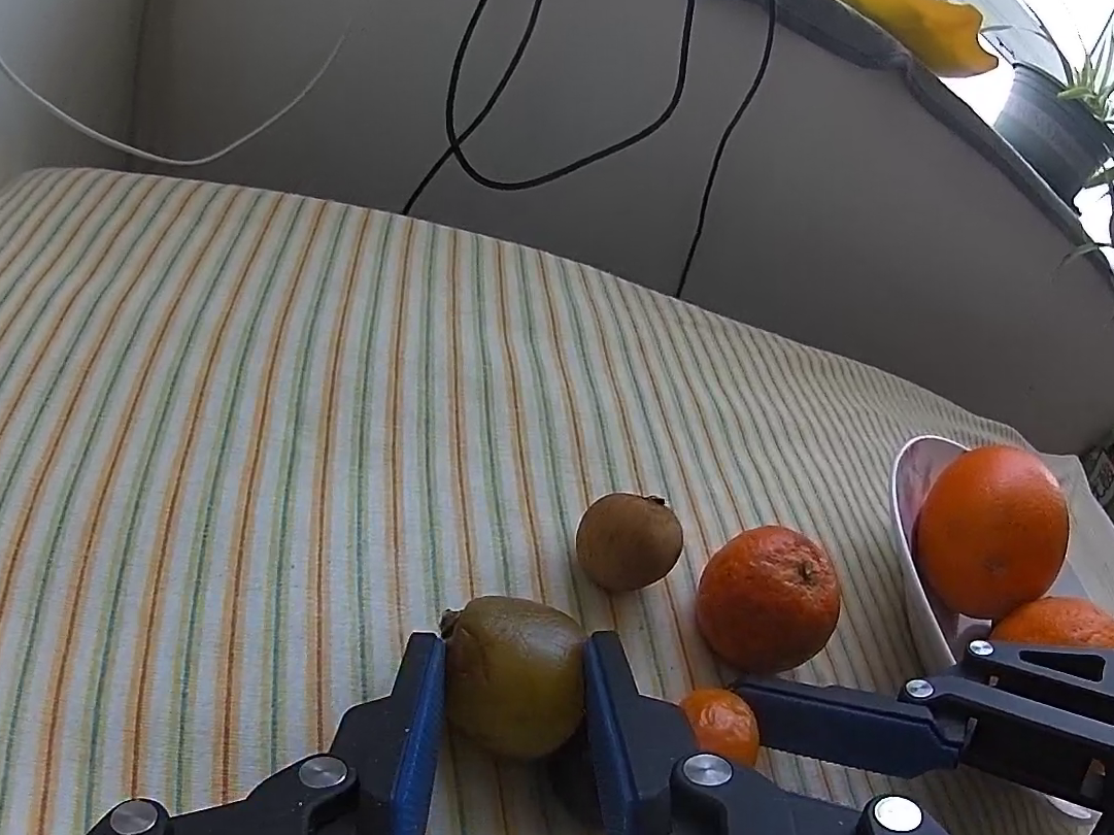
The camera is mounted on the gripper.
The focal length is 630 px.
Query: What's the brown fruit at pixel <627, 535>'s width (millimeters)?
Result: about 27mm
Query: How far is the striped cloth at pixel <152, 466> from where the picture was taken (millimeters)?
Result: about 138mm
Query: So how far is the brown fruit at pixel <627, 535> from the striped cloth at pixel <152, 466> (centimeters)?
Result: about 12.0cm
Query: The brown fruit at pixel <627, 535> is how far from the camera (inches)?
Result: about 6.0in
